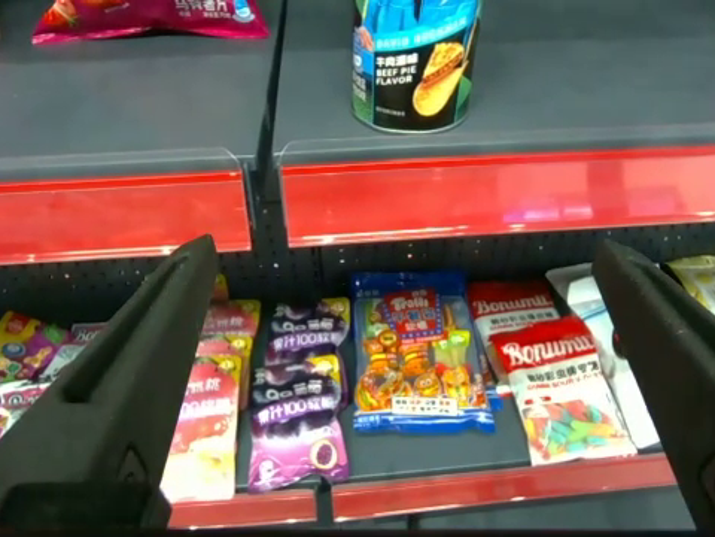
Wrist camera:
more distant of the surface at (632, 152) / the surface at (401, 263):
the surface at (401, 263)
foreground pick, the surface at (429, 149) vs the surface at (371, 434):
the surface at (429, 149)
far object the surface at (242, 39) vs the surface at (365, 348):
the surface at (365, 348)
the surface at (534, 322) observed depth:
25.1 in
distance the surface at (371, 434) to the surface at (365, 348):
4.1 in
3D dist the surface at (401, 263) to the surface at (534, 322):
7.8 in
